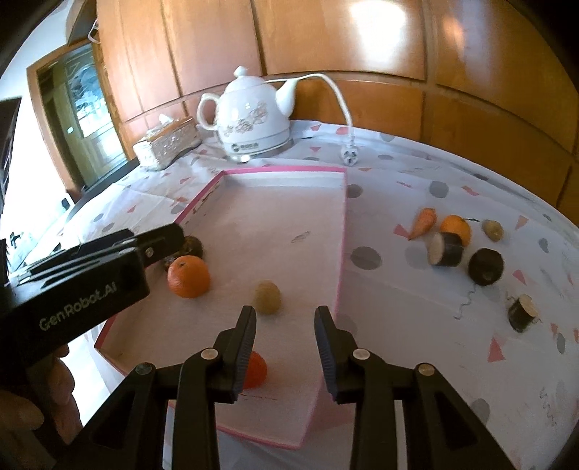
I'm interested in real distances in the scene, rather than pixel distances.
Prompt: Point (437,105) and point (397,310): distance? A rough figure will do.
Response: About 41 centimetres.

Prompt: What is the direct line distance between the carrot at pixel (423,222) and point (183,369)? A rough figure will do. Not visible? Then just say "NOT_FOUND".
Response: About 26 centimetres.

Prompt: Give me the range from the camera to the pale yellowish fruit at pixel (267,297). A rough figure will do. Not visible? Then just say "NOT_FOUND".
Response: About 17 centimetres.

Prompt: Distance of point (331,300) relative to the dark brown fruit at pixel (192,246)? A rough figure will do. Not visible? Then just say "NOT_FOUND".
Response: About 15 centimetres.

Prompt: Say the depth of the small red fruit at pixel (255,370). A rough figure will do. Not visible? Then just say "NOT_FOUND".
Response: About 12 centimetres.

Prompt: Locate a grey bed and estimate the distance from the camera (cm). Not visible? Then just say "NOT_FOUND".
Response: NOT_FOUND

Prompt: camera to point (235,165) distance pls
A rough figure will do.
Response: About 41 centimetres.

